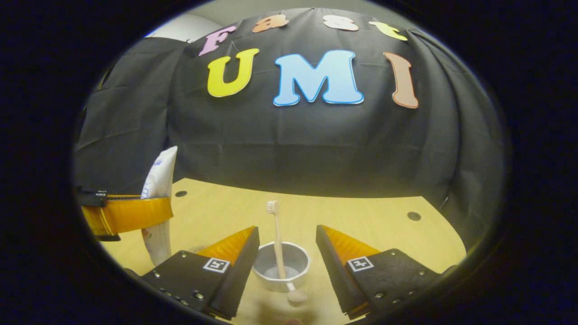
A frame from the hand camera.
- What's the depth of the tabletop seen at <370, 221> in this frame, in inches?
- approximately 13.3 inches
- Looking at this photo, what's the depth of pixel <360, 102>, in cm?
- approximately 43.0 centimeters
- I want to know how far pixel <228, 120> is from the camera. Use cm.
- approximately 59.0 centimeters
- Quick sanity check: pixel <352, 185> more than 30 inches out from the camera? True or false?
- false
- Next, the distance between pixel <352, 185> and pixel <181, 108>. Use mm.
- approximately 1015 millimeters
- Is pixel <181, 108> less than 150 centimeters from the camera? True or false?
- true
